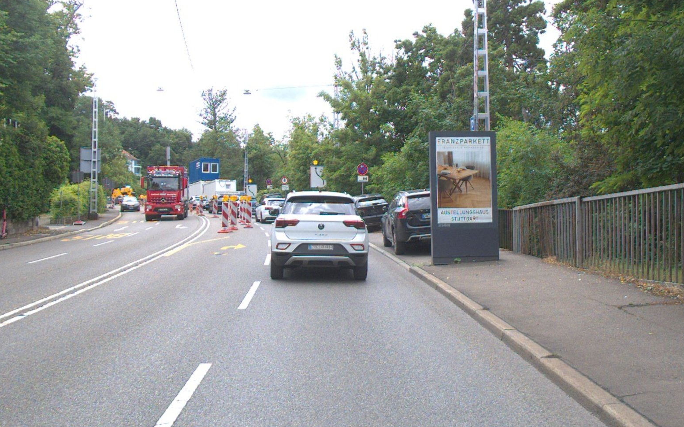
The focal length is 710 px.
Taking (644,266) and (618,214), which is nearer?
(644,266)

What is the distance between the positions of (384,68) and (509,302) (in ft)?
147

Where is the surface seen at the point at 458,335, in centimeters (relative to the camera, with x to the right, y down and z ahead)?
(129, 130, 792)

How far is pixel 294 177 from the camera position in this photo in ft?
219

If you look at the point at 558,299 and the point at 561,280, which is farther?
the point at 561,280

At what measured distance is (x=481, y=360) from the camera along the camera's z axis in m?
6.75

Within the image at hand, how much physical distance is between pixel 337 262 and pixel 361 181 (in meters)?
32.2

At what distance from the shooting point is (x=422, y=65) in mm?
47436

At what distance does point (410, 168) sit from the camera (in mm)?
33648

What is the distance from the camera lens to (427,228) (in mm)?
17324

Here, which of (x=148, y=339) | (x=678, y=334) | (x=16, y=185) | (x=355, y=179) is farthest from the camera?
(x=355, y=179)

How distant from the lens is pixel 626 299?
8.91 meters

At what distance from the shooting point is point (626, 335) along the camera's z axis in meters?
6.97

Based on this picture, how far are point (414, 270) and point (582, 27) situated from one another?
24.6ft

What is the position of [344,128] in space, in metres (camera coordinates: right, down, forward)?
(0.21, -6.09, 53.09)

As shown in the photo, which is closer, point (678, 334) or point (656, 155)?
point (678, 334)

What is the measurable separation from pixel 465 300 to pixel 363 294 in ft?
5.98

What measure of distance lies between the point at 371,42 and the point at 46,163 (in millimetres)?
27997

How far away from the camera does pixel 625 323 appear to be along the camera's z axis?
7.47 m

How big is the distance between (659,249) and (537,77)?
24.5 m

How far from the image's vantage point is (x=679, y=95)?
755 centimetres

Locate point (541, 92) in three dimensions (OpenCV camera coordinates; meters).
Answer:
(9.83, -5.70, 34.62)

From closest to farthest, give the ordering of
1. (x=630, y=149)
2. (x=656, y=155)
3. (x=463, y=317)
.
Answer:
(x=463, y=317) < (x=656, y=155) < (x=630, y=149)
